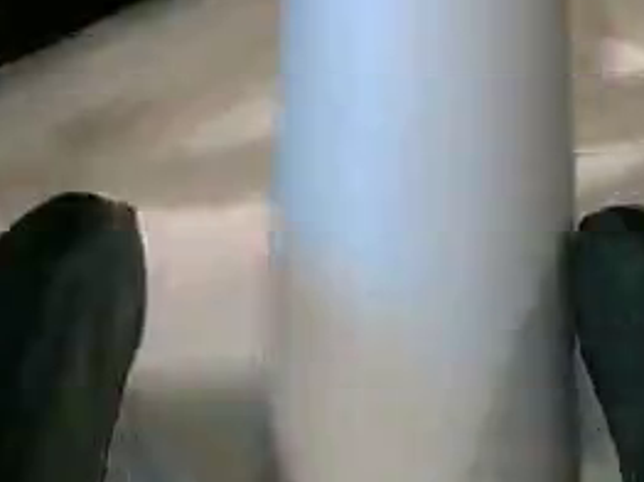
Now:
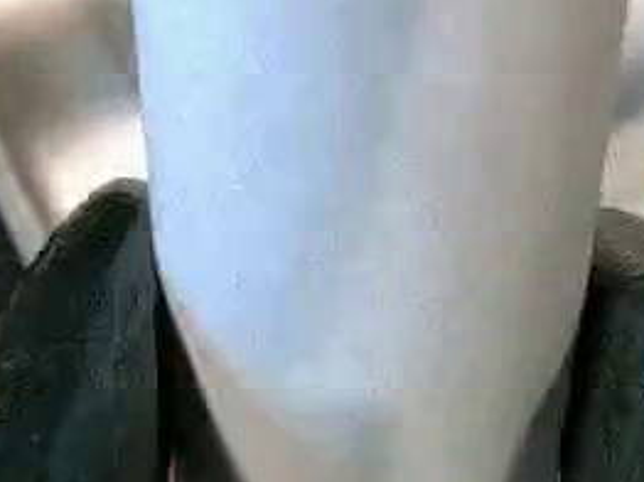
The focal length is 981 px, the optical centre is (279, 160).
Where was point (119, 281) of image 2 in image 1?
on the gripper
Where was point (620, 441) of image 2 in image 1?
on the gripper
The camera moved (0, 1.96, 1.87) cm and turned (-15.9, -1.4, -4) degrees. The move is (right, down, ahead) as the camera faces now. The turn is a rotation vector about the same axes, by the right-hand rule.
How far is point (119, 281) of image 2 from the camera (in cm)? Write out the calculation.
Match in image 1: it moves with the camera, so can't triangulate
Estimated depth: about 8.4 cm
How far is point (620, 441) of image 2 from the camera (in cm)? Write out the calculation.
Match in image 1: it moves with the camera, so can't triangulate
Estimated depth: about 8.4 cm
